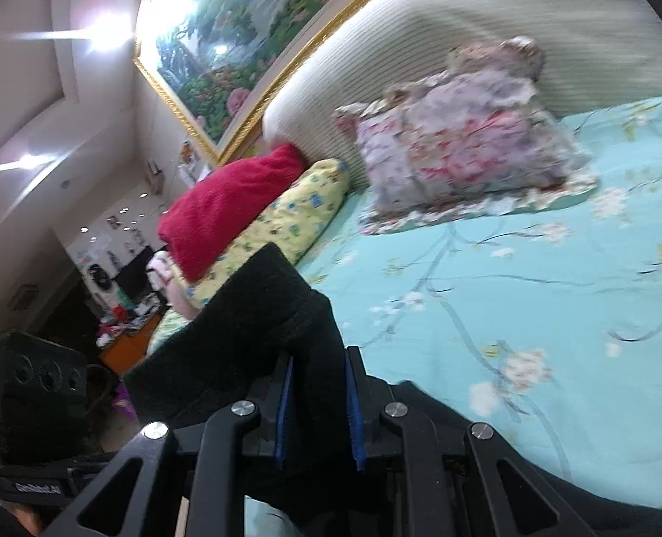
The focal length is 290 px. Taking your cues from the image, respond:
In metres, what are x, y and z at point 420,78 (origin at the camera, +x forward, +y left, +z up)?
(0.399, -0.158, 0.329)

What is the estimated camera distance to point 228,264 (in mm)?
630

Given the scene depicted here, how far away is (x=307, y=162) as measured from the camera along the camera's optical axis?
0.767 meters

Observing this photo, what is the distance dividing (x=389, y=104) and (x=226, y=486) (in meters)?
0.559

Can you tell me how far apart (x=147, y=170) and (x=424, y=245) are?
2.944 metres

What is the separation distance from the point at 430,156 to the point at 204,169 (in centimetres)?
164.4

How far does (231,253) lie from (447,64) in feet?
1.944

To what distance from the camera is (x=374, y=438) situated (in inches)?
2.62

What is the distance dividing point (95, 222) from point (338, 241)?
9.635ft

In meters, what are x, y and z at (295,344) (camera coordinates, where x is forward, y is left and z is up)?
(0.111, 0.014, -0.030)

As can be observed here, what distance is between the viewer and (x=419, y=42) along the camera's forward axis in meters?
0.357

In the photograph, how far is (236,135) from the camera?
1.199 m

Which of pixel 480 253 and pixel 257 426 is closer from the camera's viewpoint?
pixel 257 426

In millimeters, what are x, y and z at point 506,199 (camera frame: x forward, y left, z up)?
(345, -249, 99)

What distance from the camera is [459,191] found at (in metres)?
0.400

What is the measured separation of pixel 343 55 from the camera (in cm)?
47.3

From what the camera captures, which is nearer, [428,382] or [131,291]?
[428,382]

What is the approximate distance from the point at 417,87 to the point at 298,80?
348 mm

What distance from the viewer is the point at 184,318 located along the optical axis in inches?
28.97

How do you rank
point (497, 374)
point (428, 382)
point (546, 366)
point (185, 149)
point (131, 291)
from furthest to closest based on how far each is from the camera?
point (131, 291) > point (185, 149) > point (428, 382) > point (497, 374) > point (546, 366)

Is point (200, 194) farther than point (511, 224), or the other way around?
point (200, 194)

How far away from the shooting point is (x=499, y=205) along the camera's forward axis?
351mm

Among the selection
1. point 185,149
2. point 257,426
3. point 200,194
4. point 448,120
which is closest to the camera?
point 257,426
